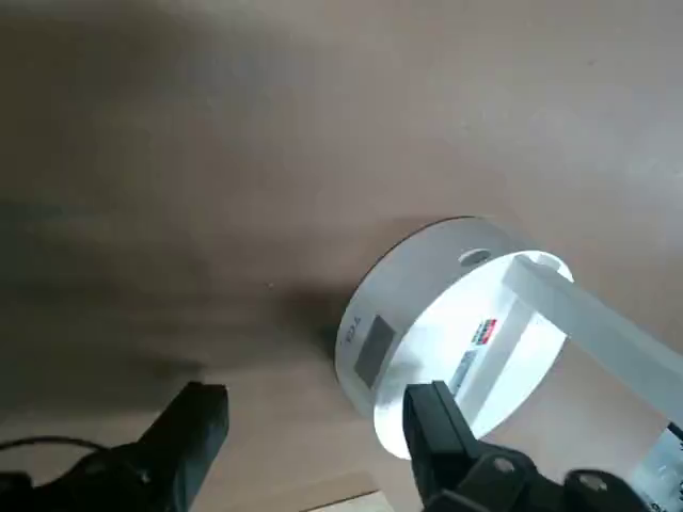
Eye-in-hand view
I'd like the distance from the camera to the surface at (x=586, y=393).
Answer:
about 36.2 centimetres
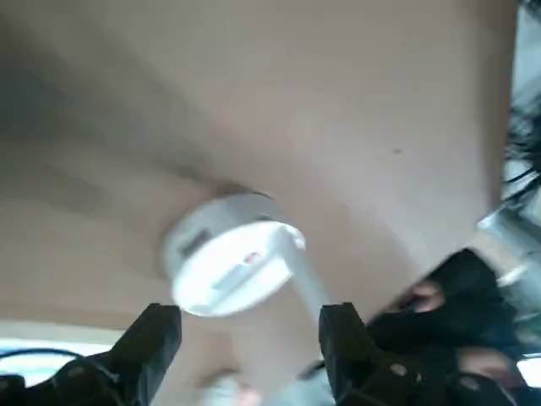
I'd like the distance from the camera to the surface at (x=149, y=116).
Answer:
about 19.1 centimetres
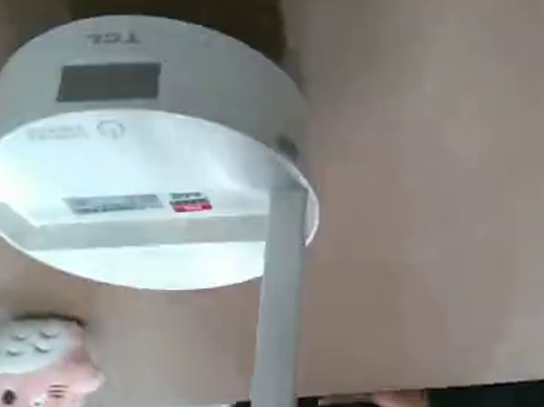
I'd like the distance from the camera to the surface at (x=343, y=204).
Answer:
about 31.2 centimetres
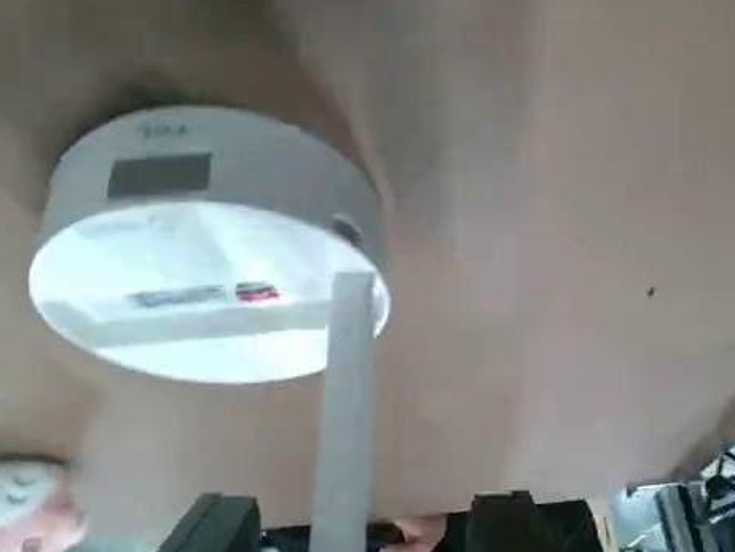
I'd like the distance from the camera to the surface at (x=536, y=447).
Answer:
about 48.1 centimetres
